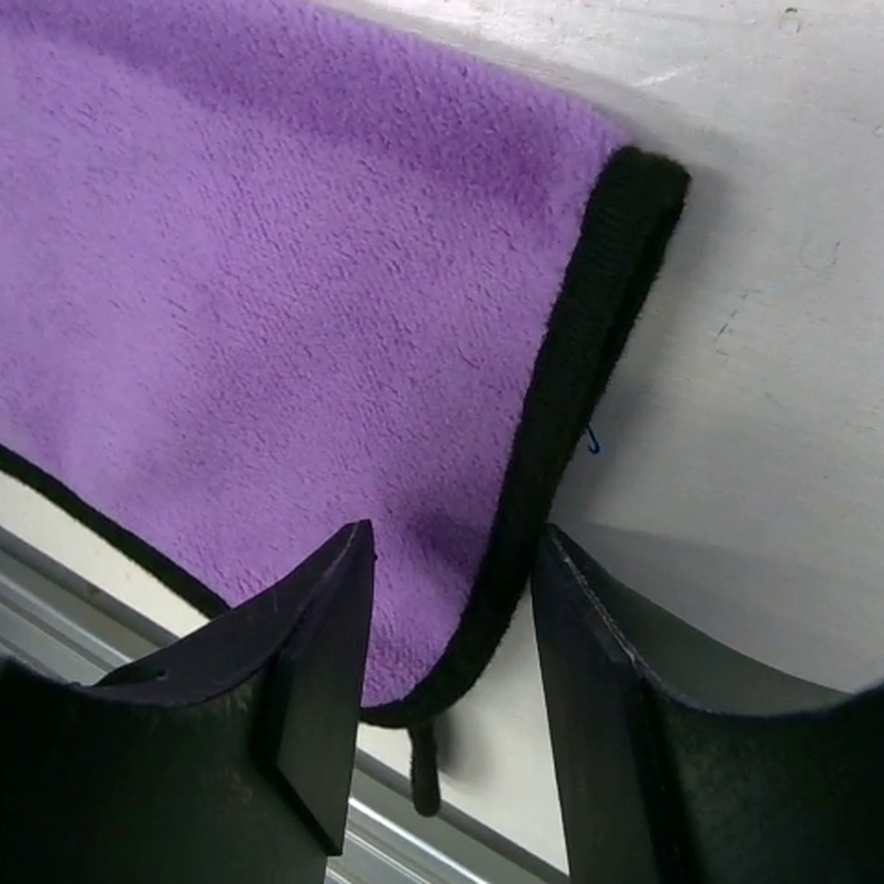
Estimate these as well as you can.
Centering the tool tip on the purple towel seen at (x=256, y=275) calls for a sideways translation of 0.043 m to the left.
Ignoring sideways offset, the purple towel is ahead of the fingertips along the approach axis by 0.049 m.
